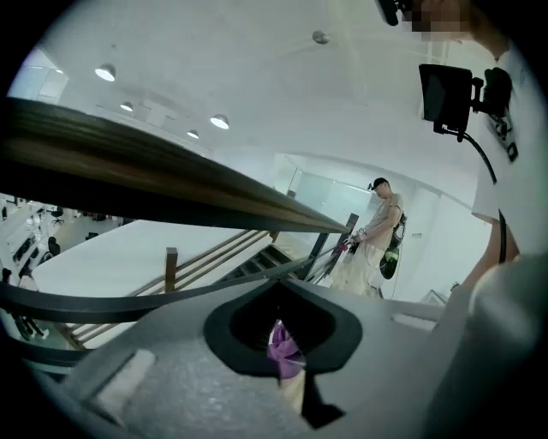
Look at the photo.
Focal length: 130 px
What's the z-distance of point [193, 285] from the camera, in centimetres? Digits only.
165.0
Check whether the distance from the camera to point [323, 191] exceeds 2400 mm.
Yes.
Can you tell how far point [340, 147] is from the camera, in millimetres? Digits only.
1965
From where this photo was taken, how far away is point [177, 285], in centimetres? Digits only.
145.9
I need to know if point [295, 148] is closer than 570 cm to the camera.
Yes.
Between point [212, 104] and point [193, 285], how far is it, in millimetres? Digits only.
5014
